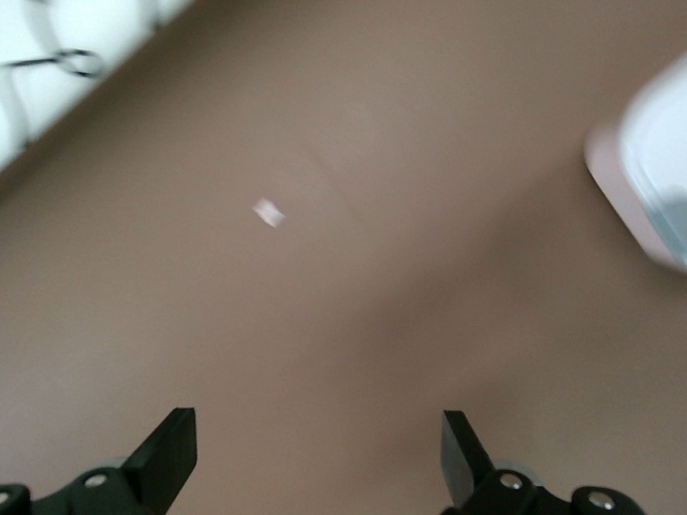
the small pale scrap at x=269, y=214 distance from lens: 557 mm.
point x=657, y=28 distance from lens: 485 mm.
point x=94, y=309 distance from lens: 602 mm.
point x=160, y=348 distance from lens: 606 mm.
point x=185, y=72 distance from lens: 532 mm.
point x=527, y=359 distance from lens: 568 mm.
